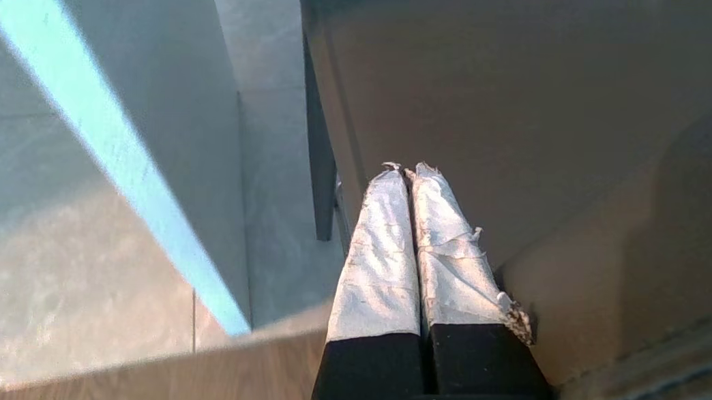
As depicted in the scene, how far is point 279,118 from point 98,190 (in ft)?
1.39

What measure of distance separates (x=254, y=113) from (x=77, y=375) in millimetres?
656

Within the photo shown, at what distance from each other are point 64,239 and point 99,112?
673 millimetres

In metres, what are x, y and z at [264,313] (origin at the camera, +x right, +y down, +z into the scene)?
(-0.168, 0.211, 0.824)

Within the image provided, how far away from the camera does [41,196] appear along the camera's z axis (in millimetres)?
922

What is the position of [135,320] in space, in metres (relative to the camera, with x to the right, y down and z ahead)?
(-0.391, 0.215, 0.790)

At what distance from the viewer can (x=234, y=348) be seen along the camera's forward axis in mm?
775

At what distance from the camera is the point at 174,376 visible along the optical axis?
746mm

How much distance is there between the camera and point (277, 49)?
1.23m

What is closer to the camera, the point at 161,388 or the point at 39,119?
the point at 161,388

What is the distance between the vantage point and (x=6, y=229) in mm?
878

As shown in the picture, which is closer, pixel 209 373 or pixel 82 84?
pixel 82 84

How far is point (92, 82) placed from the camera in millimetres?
311

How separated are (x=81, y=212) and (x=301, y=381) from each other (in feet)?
1.85

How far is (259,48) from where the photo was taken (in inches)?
48.32

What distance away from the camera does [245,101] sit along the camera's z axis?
3.658 ft

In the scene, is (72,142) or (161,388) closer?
(161,388)

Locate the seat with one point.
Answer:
(543, 127)
